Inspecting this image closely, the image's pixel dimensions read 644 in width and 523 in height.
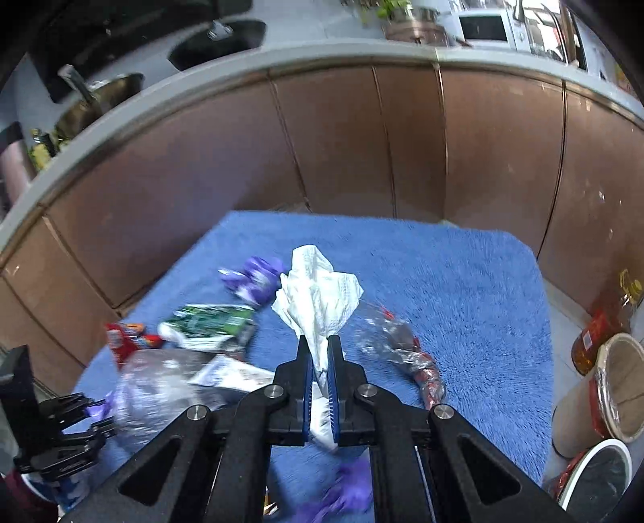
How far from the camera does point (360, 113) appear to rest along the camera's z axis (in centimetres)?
53.3

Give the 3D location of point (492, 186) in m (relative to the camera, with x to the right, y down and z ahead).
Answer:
(0.599, -0.320, 0.651)

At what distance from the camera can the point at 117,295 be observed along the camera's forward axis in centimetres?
45.5

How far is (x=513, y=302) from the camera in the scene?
8.12 inches

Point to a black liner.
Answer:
[600, 479]

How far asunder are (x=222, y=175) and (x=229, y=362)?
0.417 meters

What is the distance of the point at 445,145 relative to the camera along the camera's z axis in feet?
2.390

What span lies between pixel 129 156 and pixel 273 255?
1.214 feet

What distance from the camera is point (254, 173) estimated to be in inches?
19.70

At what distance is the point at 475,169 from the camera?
675mm

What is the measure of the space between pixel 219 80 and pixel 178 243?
14.49 inches

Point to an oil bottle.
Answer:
(604, 322)

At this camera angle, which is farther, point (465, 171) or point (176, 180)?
point (465, 171)

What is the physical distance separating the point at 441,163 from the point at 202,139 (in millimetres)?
804

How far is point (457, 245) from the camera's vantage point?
286 mm

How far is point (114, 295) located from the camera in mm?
450

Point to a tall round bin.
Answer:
(604, 390)

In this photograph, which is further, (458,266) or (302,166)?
(302,166)

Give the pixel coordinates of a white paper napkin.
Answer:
(318, 294)

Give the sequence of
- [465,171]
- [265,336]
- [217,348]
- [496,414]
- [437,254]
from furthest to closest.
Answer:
[465,171] → [437,254] → [265,336] → [217,348] → [496,414]

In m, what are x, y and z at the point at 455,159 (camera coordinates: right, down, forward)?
(0.503, -0.441, 0.731)
